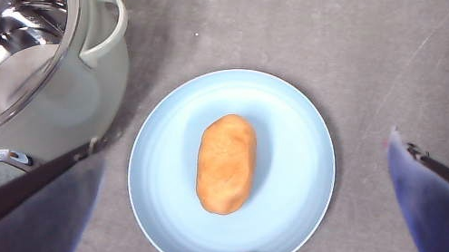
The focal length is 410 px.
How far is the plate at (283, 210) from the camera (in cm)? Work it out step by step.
True span ≈ 19.9 cm
Edges: (130, 194), (332, 146)
Apparent span = √((332 - 130)² + (194 - 146)²) = 208 px
Depth = focal length · true span / apparent span = 410 · 19.9 / 208 = 39.2 cm
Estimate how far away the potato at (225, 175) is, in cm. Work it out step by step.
True span ≈ 8.9 cm
Edges: (223, 214), (229, 114)
Apparent span = √((229 - 223)² + (214 - 114)²) = 100 px
Depth = focal length · true span / apparent span = 410 · 8.9 / 100 = 36.5 cm
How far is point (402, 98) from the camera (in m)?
0.431
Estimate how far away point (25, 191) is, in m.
0.091
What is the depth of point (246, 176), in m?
0.358
